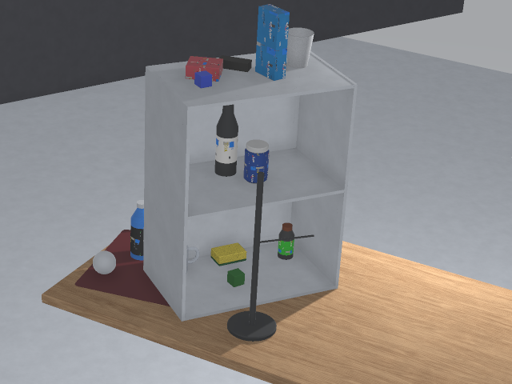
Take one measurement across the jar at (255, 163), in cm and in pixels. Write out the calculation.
Actual size ≈ 12.0 cm
Endpoints: (255, 183), (257, 139)
Size in pixels = √((257 − 255)² + (183 − 139)²) = 44 px
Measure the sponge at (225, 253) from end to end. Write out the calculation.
Actual size ≈ 10.0 cm
Endpoints: (211, 257), (245, 250)
Size in pixels = √((245 − 211)² + (257 − 250)²) = 35 px
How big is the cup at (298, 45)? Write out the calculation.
Actual size ≈ 11.0 cm
Endpoints: (295, 67), (301, 28)
Size in pixels = √((301 − 295)² + (67 − 28)²) = 39 px
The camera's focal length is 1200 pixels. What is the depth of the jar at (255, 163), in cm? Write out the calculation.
Depth = focal length × actual size ÷ size in pixels = 1200 × 12.0 ÷ 44 = 327.3 cm
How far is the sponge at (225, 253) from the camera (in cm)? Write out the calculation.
Depth = focal length × actual size ÷ size in pixels = 1200 × 10.0 ÷ 35 = 342.9 cm
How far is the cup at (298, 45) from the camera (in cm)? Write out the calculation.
Depth = focal length × actual size ÷ size in pixels = 1200 × 11.0 ÷ 39 = 338.5 cm
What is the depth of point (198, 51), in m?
7.448
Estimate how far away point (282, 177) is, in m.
3.317
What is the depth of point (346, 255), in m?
3.585
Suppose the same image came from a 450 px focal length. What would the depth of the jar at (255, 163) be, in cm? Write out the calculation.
Depth = focal length × actual size ÷ size in pixels = 450 × 12.0 ÷ 44 = 122.7 cm
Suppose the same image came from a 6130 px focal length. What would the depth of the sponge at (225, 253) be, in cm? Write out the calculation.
Depth = focal length × actual size ÷ size in pixels = 6130 × 10.0 ÷ 35 = 1751.4 cm
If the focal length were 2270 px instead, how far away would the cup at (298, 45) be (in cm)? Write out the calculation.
Depth = focal length × actual size ÷ size in pixels = 2270 × 11.0 ÷ 39 = 640.3 cm
